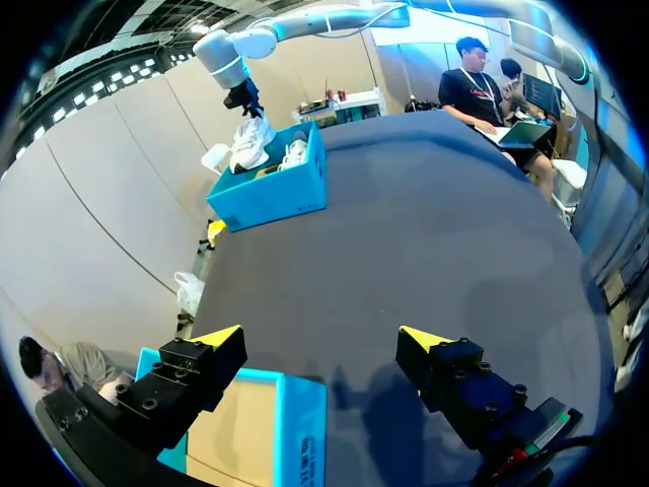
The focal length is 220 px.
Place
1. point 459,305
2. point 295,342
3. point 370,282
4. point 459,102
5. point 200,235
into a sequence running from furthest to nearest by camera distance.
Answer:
point 200,235
point 459,102
point 370,282
point 295,342
point 459,305

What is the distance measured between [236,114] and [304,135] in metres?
2.146

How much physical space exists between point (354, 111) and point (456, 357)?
6.371 feet

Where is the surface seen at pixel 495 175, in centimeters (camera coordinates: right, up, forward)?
(50.1, 21.4, 44.3)

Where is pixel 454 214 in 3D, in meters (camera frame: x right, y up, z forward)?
(0.296, 0.076, 0.410)

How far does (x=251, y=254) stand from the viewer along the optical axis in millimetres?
524

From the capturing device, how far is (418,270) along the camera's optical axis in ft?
1.186

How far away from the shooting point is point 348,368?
0.293 meters

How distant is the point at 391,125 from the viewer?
2.633 ft

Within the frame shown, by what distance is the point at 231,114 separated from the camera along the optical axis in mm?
2044

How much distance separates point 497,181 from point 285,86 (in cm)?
243.8

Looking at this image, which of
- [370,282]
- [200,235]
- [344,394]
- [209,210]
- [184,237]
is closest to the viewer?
[344,394]

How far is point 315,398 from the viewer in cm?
23.7

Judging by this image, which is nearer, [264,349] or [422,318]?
[422,318]

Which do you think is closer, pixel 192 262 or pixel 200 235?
pixel 192 262

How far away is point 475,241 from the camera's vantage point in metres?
0.353

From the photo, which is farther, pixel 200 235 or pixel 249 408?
pixel 200 235

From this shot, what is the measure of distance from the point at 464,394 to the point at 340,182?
612mm

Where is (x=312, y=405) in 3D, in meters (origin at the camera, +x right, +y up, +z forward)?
(-0.012, -0.201, 0.223)

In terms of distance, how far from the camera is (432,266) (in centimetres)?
35.6

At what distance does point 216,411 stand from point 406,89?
2502 mm

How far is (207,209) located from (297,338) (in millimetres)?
2246

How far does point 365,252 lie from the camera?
424 mm
